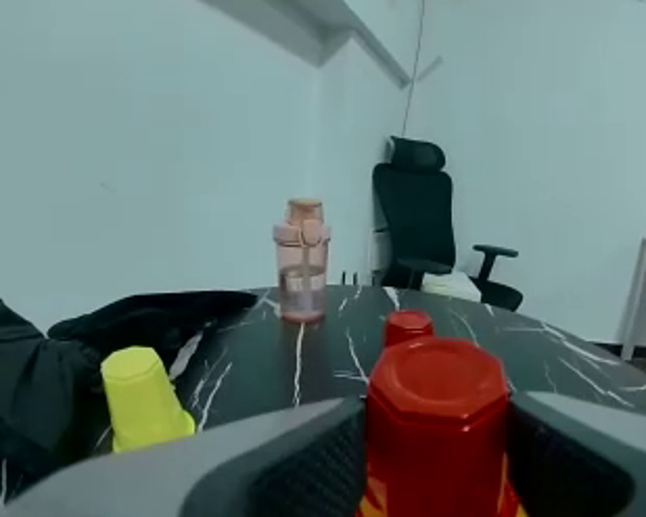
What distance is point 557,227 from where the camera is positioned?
1.339 m

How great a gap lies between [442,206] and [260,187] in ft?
3.254

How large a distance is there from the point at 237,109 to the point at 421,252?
1.025 meters

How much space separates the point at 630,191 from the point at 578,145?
1.288 ft

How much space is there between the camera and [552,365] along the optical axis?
0.318m

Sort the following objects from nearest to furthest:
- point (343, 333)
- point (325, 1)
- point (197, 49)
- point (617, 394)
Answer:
1. point (617, 394)
2. point (343, 333)
3. point (197, 49)
4. point (325, 1)

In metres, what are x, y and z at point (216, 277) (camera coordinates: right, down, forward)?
(-0.278, 0.049, 0.849)

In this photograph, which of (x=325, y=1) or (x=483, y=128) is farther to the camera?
(x=483, y=128)

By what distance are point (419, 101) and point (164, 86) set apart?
1.372 m

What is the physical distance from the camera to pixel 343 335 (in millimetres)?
447

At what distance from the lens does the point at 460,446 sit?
9.0 cm

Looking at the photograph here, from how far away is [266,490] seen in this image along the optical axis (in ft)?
0.222

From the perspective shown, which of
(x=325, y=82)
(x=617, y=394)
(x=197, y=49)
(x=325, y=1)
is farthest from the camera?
(x=325, y=82)

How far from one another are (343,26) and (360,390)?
115.1 cm

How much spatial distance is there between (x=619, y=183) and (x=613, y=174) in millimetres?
59

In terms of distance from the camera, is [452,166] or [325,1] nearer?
[325,1]

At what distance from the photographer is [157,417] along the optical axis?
24.4cm

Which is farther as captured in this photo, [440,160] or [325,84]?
[440,160]

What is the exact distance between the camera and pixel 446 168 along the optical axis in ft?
5.152

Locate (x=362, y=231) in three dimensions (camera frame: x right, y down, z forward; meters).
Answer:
(0.171, -0.120, 1.393)

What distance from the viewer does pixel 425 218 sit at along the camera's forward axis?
58.29 inches

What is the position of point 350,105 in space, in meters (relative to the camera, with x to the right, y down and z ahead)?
(0.077, -0.560, 1.092)

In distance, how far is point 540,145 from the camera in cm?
129.1
